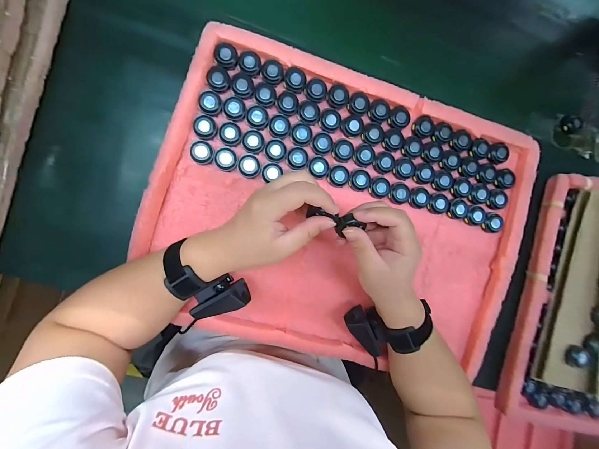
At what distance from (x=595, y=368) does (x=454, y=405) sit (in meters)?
0.256

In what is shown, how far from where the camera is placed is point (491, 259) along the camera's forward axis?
1.335ft

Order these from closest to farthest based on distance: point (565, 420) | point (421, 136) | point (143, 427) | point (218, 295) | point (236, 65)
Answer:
point (143, 427), point (218, 295), point (236, 65), point (421, 136), point (565, 420)

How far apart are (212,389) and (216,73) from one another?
357 mm

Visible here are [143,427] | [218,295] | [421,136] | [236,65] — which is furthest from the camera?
[421,136]

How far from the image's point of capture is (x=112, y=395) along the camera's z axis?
0.229 m

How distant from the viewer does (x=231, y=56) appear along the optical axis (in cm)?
33.9

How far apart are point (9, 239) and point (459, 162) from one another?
0.610 m

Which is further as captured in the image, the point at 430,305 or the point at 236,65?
the point at 430,305

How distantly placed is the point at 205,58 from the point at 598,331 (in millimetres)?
673

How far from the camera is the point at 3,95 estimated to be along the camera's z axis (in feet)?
0.950

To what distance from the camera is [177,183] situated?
0.345 m

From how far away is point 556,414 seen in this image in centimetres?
42.9

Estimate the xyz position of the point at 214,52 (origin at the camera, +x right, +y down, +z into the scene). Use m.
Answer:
(-0.107, -0.217, 0.338)

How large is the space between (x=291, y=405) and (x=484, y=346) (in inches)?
12.09

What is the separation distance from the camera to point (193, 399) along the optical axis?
243mm

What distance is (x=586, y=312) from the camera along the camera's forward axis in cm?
40.3

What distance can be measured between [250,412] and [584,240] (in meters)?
0.511

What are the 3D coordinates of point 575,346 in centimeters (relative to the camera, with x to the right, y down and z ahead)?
(41.2, 18.2, 40.0)

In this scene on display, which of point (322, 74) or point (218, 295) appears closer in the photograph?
point (218, 295)

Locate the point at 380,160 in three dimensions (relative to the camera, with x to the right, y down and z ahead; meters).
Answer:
(0.111, -0.088, 0.370)

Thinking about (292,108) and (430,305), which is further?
(430,305)

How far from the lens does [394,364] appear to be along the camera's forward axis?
1.168ft
